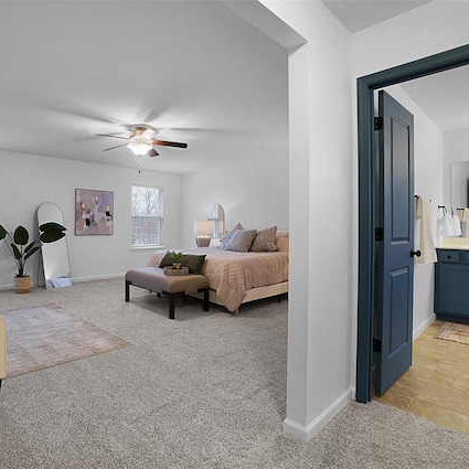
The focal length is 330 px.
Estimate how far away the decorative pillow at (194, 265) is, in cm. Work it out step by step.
Opposite edges: (180, 261), (205, 261)
Actual span ≈ 33.0 cm
Apparent span = 205 - 180 = 25 px
Depth = focal length · actual span / apparent span = 330 · 33.0 / 25 = 435.6 cm
